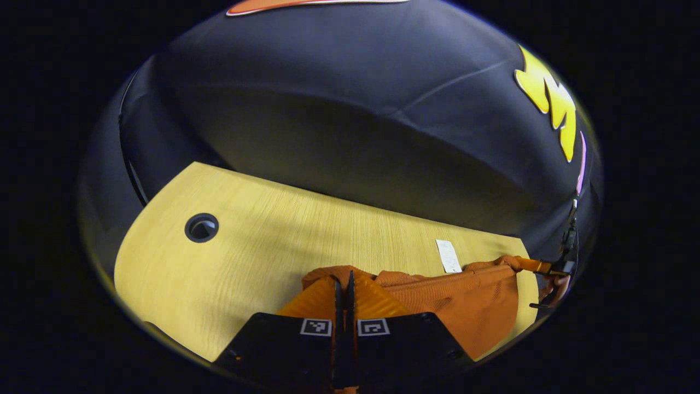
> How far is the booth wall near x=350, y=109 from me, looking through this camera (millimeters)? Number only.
161
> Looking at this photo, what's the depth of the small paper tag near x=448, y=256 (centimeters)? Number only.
26
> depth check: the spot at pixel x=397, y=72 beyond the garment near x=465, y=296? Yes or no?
no
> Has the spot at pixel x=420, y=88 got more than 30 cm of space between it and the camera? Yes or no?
no
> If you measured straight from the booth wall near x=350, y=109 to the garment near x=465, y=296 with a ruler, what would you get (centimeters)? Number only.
33
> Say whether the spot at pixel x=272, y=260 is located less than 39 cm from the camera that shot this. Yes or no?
yes
